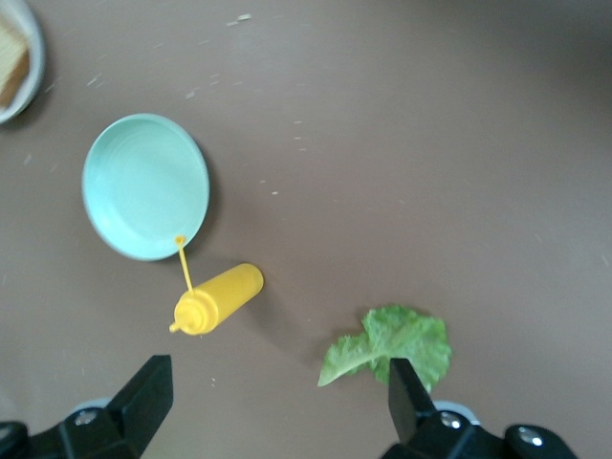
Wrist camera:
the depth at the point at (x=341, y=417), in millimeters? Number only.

507

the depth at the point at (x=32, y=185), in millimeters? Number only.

585

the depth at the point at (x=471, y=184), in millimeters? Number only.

432

